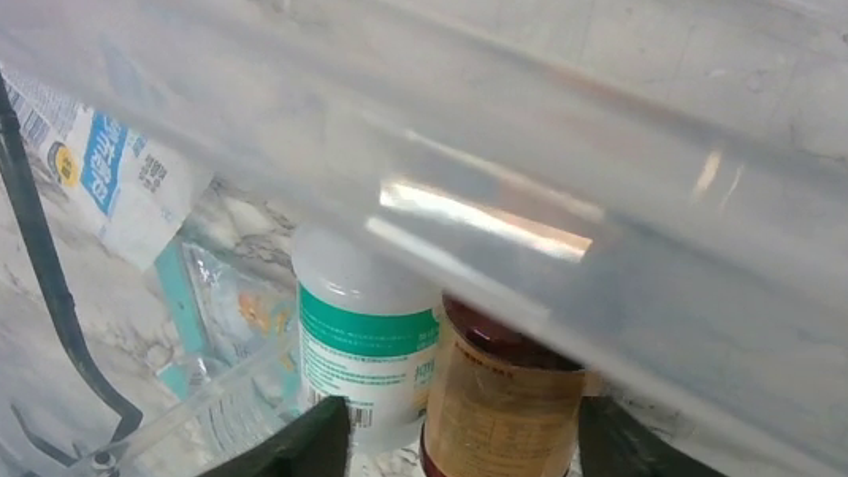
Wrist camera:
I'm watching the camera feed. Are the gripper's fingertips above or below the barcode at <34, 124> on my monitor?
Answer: Below.
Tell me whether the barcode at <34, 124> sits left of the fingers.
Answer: Yep.
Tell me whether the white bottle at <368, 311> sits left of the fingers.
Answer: Yep.
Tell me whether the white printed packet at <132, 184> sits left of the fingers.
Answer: Yep.
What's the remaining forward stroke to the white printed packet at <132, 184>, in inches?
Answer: 4.1
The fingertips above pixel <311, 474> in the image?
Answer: Yep.
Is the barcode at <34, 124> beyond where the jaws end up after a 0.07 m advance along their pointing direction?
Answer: Yep.
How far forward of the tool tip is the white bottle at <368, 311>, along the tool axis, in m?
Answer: 0.027
